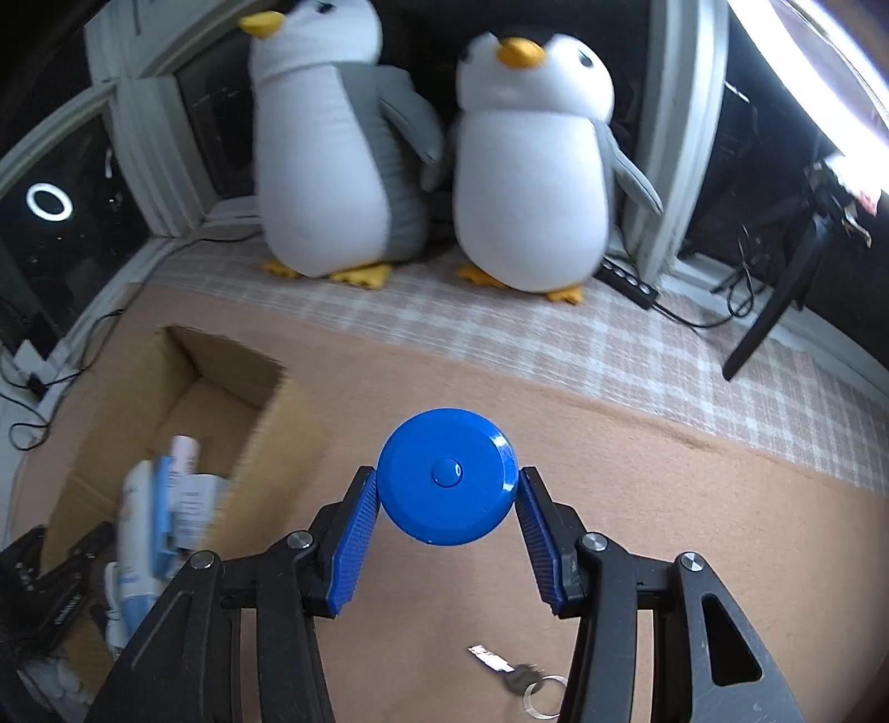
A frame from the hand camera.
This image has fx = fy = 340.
Sorting objects by depth in ascending order, with depth measured from the camera, which comes first, the round blue disc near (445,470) or the power strip?
the round blue disc
Suppose the power strip and the round blue disc switched positions. On which side of the power strip would the round blue disc then be, right or left?
right
Suppose a robot labels objects in order along a horizontal pass, and the round blue disc gets a later label than the power strip. Did it start at the right or left?
right
If the only one of the round blue disc and the power strip left unmoved is the one nearest the lens, is the power strip left unmoved?
no
If each object's y is its pixel distance from the top edge of the image, which is nearer zero, the power strip or the round blue disc?
the power strip
